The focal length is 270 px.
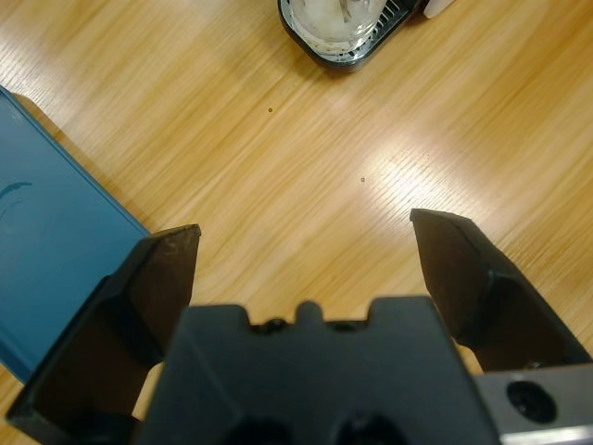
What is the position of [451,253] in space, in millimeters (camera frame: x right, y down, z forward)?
(49, 4, 91)

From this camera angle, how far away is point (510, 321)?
0.237ft

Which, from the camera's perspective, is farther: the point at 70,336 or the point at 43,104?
the point at 43,104

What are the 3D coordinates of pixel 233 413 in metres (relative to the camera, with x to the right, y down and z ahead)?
(-0.010, 0.026, 0.041)

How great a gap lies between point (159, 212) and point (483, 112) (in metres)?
0.291

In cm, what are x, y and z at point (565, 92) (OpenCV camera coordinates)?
(23.4, -13.2, 23.6)

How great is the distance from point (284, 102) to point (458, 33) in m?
0.160

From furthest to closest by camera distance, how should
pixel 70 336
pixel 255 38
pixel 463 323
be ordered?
pixel 255 38 → pixel 463 323 → pixel 70 336

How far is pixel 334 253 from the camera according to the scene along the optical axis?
0.790ft

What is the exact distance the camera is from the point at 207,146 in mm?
232

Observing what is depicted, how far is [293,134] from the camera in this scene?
9.20 inches

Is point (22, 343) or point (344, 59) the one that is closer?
point (344, 59)

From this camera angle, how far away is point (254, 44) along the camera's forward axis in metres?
0.228

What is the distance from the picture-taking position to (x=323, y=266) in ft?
0.791

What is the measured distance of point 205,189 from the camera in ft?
0.769

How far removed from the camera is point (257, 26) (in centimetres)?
22.7

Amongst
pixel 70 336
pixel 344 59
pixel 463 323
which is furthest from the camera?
pixel 344 59

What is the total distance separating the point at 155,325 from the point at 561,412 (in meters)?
0.096

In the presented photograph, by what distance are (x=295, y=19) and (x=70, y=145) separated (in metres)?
0.209

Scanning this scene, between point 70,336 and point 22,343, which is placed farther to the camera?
point 22,343

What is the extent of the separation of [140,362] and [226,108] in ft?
0.685

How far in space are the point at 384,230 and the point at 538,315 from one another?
0.179 meters

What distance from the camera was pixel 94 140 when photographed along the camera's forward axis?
229 millimetres
